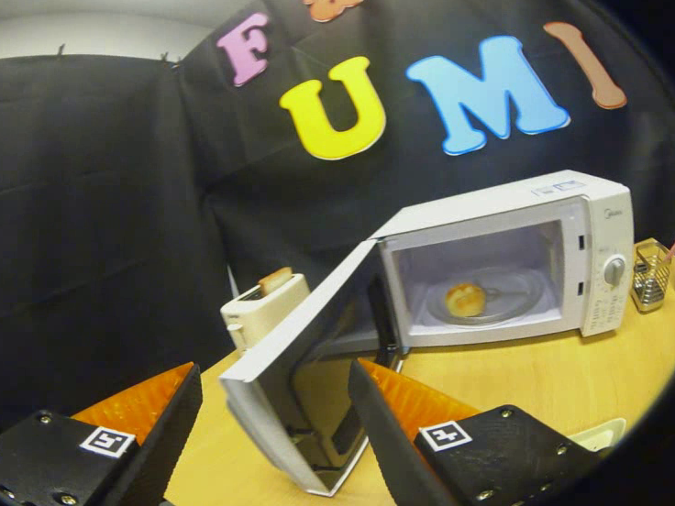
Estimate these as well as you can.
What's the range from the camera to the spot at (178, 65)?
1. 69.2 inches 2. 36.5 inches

2.

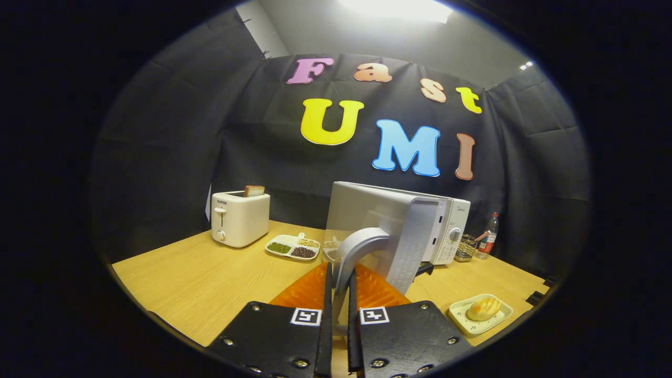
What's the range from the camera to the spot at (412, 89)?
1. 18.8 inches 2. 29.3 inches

2.

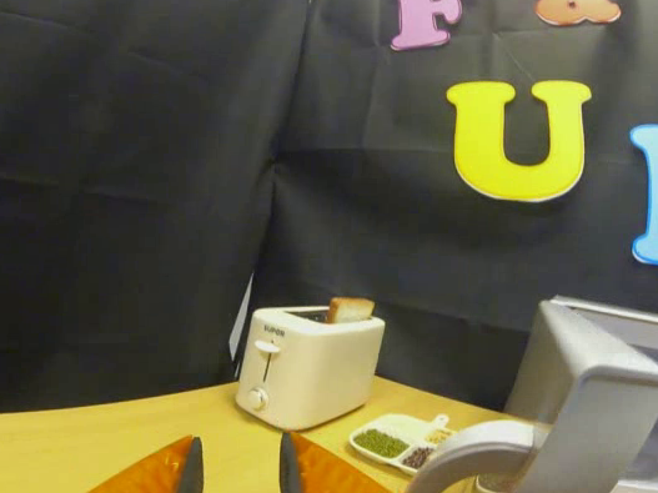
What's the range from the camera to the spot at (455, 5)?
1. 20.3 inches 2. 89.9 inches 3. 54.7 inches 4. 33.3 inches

4.

